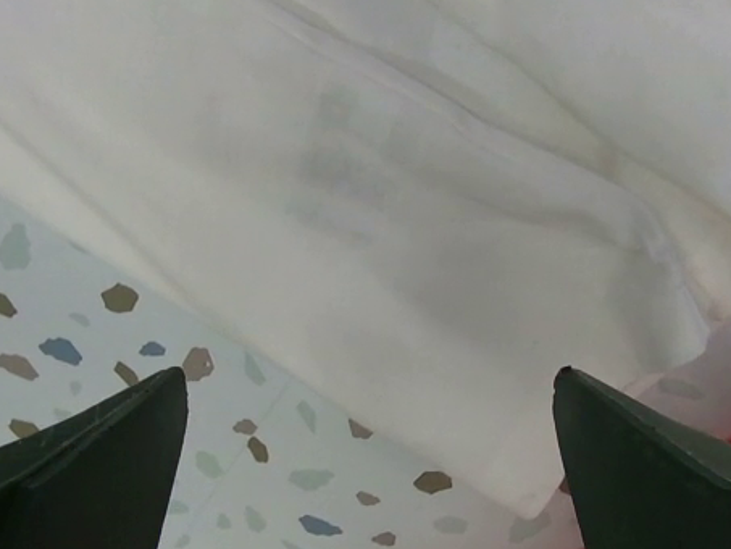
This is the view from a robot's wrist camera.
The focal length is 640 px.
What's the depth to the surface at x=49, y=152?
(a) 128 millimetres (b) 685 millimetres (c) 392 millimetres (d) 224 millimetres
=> (d) 224 millimetres
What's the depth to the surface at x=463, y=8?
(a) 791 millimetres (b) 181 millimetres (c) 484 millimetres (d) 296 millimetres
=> (b) 181 millimetres
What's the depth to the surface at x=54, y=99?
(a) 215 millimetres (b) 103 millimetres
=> (a) 215 millimetres
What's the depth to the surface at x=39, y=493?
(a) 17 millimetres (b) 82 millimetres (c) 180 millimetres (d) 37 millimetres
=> (b) 82 millimetres
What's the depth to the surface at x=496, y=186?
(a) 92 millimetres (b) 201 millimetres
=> (b) 201 millimetres
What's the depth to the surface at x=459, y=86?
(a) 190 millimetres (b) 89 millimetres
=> (a) 190 millimetres
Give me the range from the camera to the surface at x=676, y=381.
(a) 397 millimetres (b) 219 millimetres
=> (b) 219 millimetres
